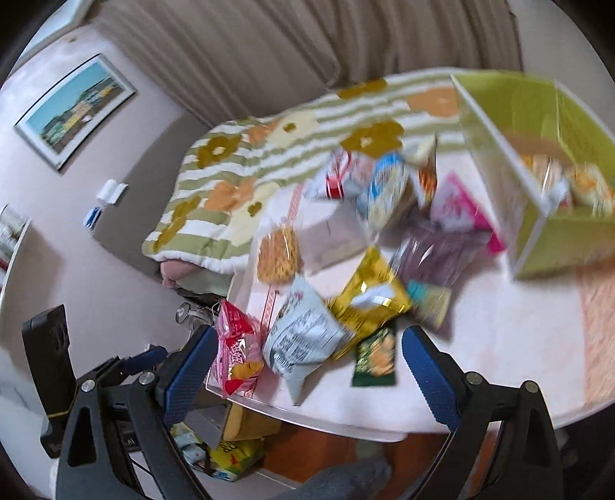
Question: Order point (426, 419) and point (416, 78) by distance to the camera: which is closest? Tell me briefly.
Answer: It's point (426, 419).

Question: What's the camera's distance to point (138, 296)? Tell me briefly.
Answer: Point (138, 296) sits about 1.060 m away.

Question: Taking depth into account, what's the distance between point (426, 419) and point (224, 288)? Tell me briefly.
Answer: About 0.897 m apart.

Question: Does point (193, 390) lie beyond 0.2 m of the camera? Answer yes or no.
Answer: no

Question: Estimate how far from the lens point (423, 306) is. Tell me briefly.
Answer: Roughly 0.201 m.

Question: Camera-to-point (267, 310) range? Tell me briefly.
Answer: Approximately 0.360 m.

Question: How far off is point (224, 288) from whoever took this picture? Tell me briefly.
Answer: It's 0.945 m away.

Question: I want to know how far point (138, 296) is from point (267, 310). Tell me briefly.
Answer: I get 1.130 m.

